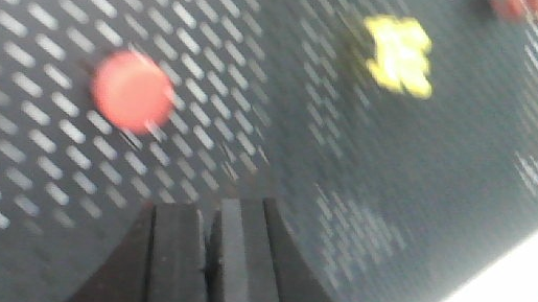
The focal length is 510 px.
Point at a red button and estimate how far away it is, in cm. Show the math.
Pixel: (132, 90)
Edges: (107, 119), (159, 67)
Apparent span = sqrt((159 - 107)^2 + (119 - 67)^2) = 74 px
Real span ≈ 3.9 cm
Depth = focal length * real span / apparent span = 510 * 3.9 / 74 = 26.9 cm
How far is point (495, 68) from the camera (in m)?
0.499
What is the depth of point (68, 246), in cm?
29.2
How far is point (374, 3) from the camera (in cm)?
38.9
